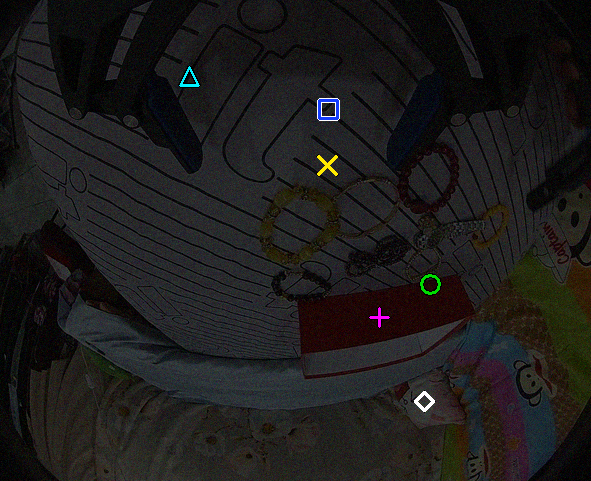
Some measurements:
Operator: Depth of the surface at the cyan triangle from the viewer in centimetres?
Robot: About 9.7 cm.
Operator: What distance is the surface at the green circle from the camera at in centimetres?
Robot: About 25.1 cm.
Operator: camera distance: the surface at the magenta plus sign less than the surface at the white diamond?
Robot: Yes.
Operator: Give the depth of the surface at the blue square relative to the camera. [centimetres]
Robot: About 11.9 cm.
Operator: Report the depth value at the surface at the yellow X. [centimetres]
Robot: About 14.6 cm.
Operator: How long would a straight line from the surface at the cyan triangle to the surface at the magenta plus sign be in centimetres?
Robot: About 27.2 cm.
